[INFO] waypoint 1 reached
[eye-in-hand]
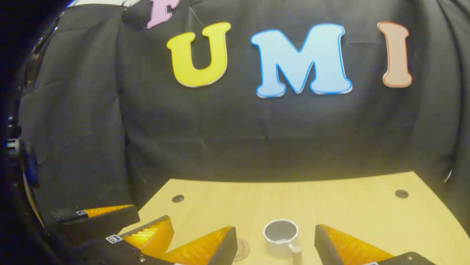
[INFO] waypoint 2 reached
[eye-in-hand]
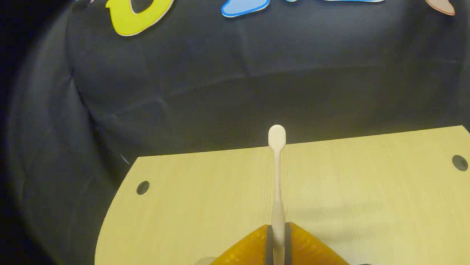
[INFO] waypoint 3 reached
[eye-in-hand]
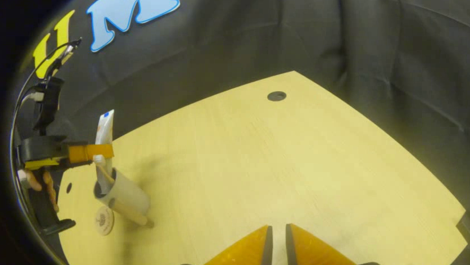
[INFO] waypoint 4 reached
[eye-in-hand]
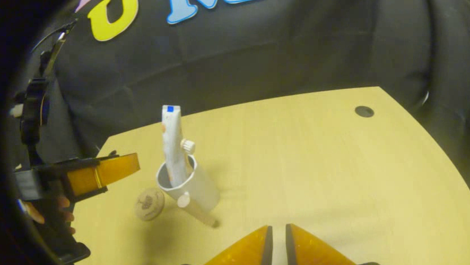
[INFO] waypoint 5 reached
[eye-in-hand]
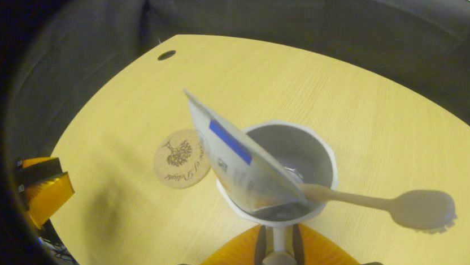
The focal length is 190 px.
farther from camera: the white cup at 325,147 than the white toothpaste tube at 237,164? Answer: Yep
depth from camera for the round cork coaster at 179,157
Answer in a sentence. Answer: Its depth is about 24.5 centimeters.
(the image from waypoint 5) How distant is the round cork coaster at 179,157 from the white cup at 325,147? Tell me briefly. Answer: Roughly 19.5 centimeters.
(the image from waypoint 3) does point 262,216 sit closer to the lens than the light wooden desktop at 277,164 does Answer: Yep
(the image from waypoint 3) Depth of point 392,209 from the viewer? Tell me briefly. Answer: Roughly 16.9 centimeters from the viewpoint.
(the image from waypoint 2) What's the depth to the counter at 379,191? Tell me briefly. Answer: Somewhere near 23.7 centimeters.
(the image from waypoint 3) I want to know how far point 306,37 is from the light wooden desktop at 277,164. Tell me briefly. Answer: approx 54.3 centimeters
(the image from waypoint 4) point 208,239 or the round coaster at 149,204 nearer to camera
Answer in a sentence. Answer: Pretty sure it's point 208,239.
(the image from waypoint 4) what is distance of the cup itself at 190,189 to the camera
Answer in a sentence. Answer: The camera is 26.1 centimeters from the cup itself at 190,189.
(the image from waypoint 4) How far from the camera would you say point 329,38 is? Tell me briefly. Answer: Estimated at 43.7 centimeters.
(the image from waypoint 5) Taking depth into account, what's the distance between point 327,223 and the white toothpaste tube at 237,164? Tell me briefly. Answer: Just about 15.6 centimeters.
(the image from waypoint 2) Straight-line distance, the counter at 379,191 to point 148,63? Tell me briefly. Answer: Looks like 66.2 centimeters.
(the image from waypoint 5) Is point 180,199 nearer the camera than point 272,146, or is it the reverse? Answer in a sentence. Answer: Point 272,146 is closer.
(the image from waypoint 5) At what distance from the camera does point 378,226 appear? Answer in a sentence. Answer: Point 378,226 sits about 13.3 centimeters away.
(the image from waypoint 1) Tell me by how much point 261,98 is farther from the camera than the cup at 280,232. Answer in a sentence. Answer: It's 29.6 centimeters farther away.
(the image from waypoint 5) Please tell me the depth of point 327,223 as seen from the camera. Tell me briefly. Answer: Depth: 15.6 centimeters.
